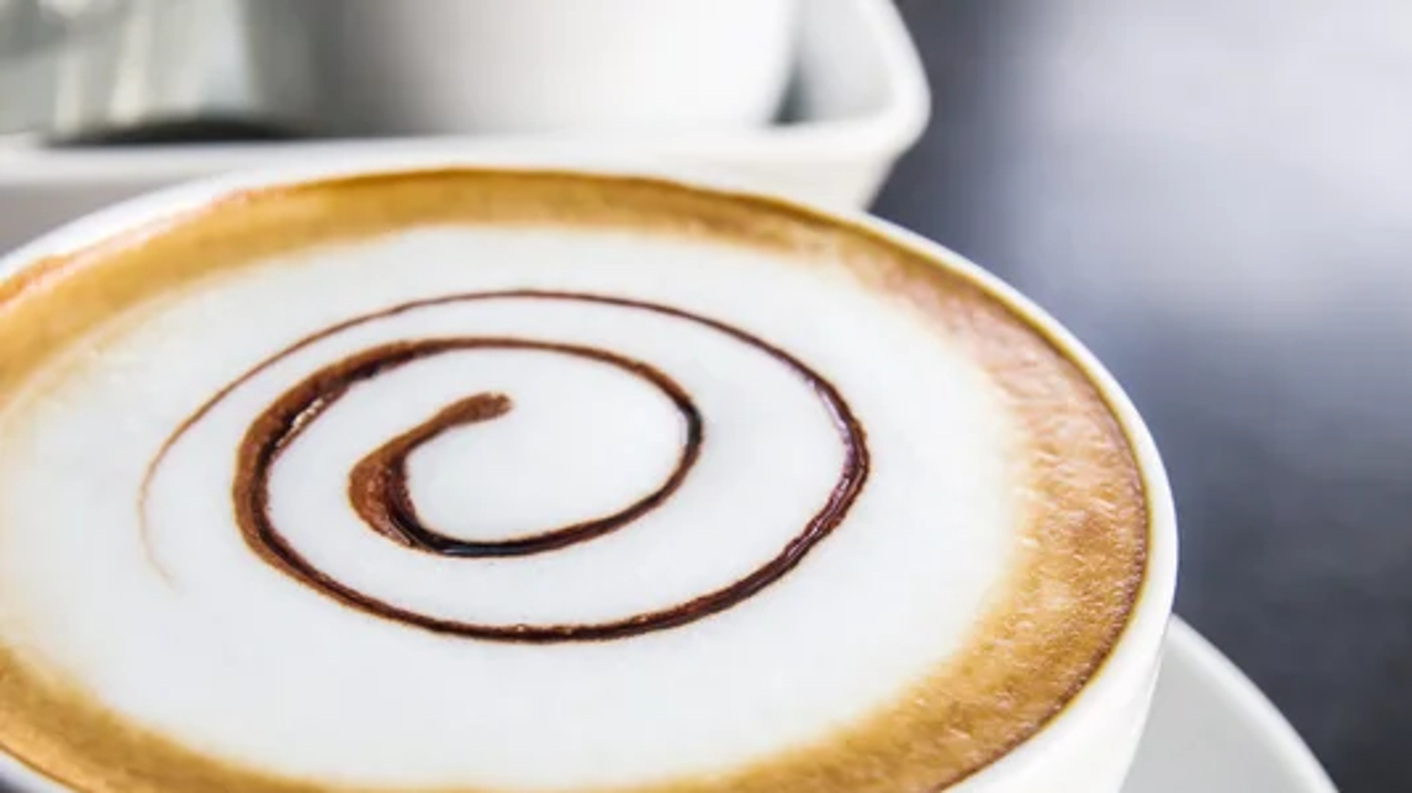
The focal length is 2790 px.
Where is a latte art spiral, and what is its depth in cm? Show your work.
Pixel: (479, 408)
Edges: (157, 455), (865, 471)
Size in pixels = √((865 - 157)² + (471 - 455)²) = 708 px
Actual size ≈ 5.3 cm
Depth = focal length × actual size / size in pixels = 2790 × 5.3 / 708 = 20.9 cm
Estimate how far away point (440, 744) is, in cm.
18.5
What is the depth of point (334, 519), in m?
0.20
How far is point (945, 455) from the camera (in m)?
0.21
